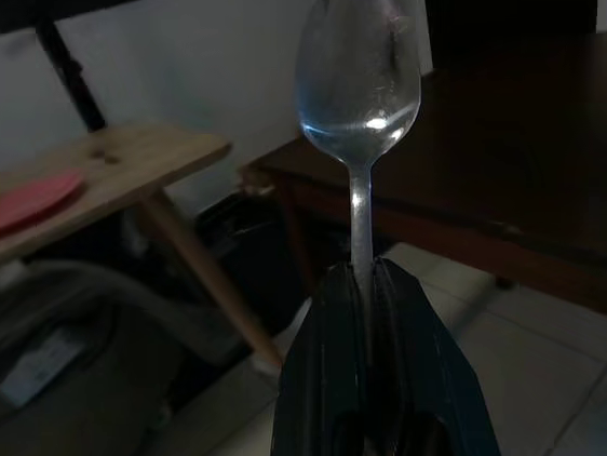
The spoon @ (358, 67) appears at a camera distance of 123 millimetres.
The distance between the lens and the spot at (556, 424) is 840 millimetres.
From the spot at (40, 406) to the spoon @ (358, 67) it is 914 millimetres.
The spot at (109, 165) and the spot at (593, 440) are 1009 millimetres apart.
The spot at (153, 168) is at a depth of 702 millimetres.
